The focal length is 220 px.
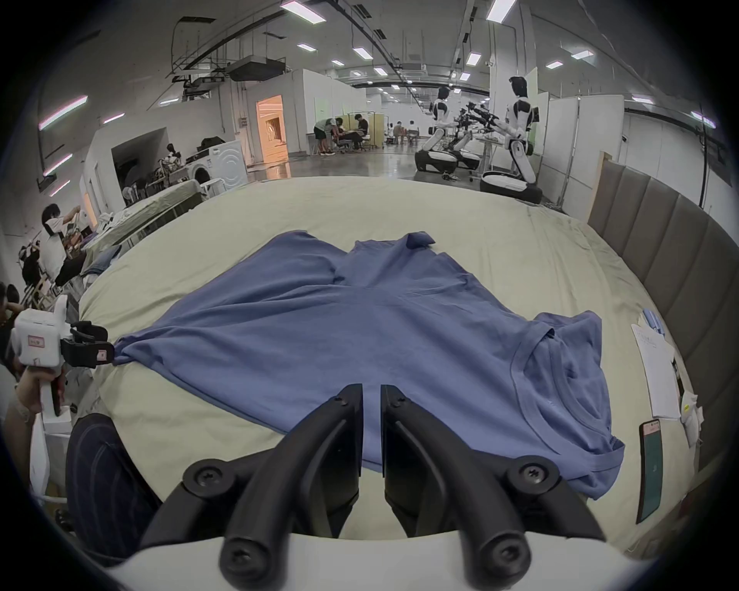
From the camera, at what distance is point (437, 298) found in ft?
0.976

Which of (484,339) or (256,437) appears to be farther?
(484,339)

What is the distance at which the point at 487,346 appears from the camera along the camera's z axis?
0.765 ft

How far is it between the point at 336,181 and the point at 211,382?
0.929m

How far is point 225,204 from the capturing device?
793 millimetres

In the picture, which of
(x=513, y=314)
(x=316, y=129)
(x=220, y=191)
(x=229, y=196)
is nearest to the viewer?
(x=513, y=314)

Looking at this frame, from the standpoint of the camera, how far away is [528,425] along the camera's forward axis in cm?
15.7

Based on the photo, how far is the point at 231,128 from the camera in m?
4.890

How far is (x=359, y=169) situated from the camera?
374.0 centimetres

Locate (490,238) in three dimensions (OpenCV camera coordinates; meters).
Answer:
(0.285, -0.136, 0.457)

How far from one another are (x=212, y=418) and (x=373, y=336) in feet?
0.692

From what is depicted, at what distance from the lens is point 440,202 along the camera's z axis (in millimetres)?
647

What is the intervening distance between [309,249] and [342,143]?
6987 mm

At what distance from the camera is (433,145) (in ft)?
10.099

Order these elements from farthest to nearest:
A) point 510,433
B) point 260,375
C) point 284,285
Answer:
1. point 284,285
2. point 260,375
3. point 510,433

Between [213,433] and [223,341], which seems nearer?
[213,433]

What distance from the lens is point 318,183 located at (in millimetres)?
878

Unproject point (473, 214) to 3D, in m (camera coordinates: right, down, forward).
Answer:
(0.310, -0.242, 0.577)

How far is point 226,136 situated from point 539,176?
28.842 ft

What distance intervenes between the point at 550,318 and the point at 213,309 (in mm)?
505

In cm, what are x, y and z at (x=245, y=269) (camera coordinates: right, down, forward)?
(-22.9, -4.9, 36.4)

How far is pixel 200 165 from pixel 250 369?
3.047 meters

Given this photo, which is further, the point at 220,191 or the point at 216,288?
the point at 220,191
